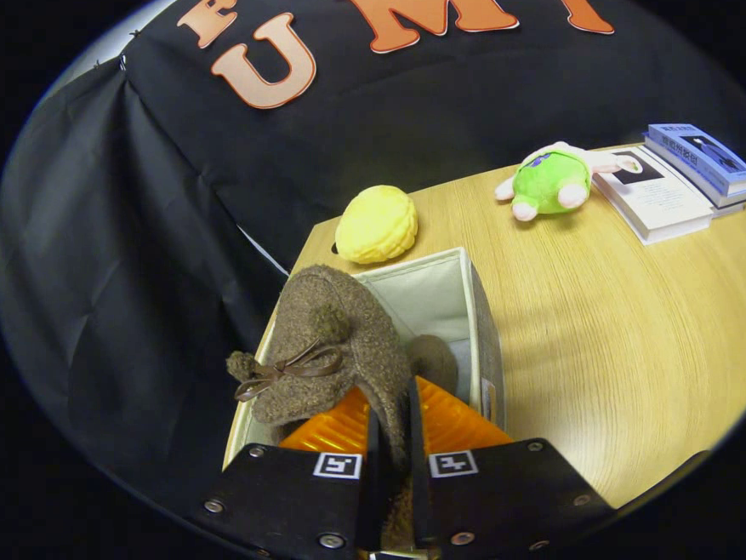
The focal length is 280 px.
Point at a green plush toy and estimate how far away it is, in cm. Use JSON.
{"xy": [552, 181], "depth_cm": 33.2}
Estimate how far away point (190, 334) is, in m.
0.639
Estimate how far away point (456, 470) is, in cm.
5.7
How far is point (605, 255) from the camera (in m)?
0.315
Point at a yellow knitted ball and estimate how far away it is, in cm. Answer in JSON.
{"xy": [375, 225], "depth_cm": 45.7}
